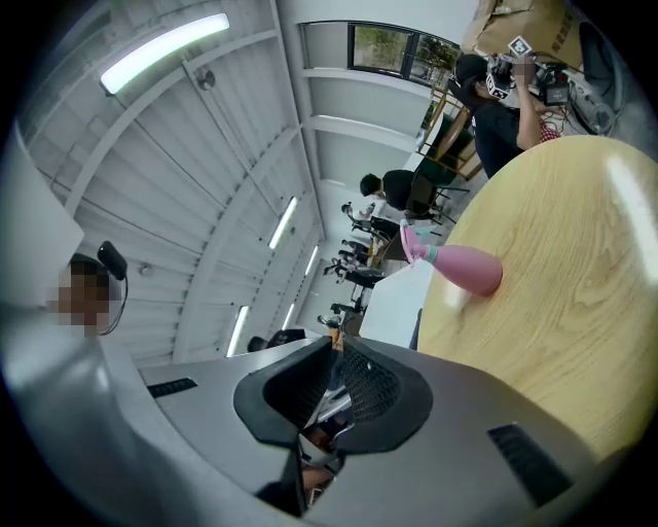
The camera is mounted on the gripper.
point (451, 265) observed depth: 0.22 m
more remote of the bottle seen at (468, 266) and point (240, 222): point (240, 222)
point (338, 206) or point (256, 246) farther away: point (338, 206)
